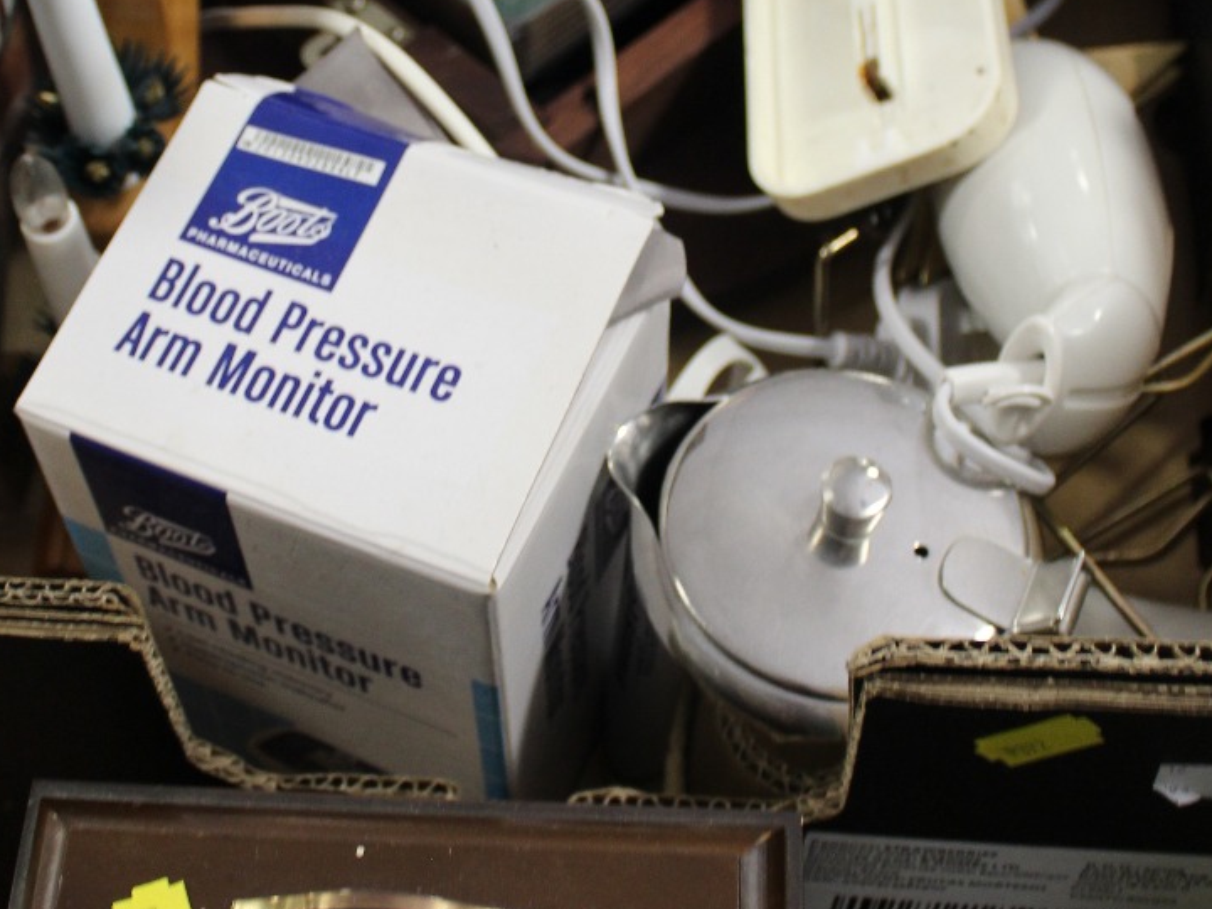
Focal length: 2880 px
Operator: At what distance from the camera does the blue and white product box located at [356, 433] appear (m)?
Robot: 0.739 meters
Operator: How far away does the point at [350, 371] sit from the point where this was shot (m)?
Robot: 0.751 meters
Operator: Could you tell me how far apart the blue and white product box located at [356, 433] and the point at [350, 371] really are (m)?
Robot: 0.020 meters
